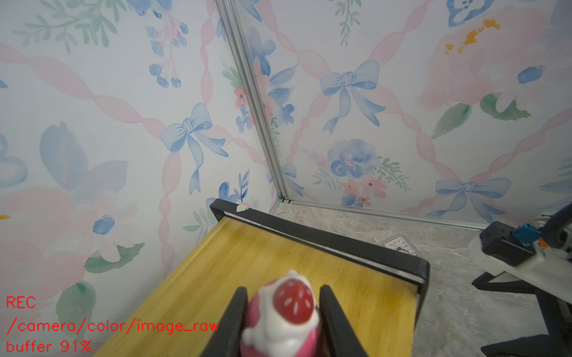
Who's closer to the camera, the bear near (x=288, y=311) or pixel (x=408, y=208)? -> the bear near (x=288, y=311)
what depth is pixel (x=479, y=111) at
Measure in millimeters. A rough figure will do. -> 424 mm
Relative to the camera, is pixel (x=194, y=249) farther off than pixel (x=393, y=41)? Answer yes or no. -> no
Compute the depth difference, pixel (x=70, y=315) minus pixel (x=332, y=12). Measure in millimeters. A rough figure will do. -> -130 mm
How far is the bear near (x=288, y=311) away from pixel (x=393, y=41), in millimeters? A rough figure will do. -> 532 mm
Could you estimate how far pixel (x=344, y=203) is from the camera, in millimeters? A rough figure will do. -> 745 mm
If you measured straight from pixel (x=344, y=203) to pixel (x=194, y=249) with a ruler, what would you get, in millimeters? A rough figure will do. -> 622 mm
